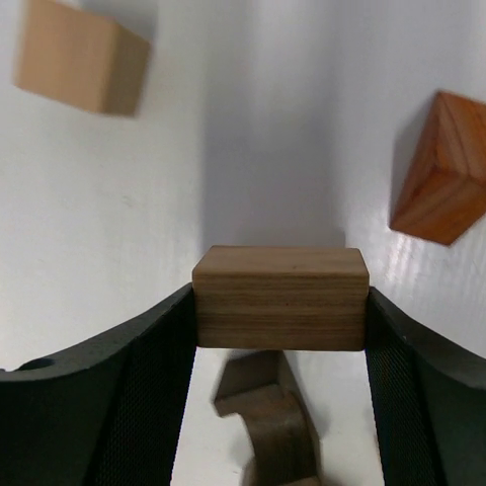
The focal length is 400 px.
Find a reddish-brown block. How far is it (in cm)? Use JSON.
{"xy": [459, 171], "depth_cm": 13.6}
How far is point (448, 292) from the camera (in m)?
0.179
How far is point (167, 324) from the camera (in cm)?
10.9
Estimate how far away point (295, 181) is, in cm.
16.6
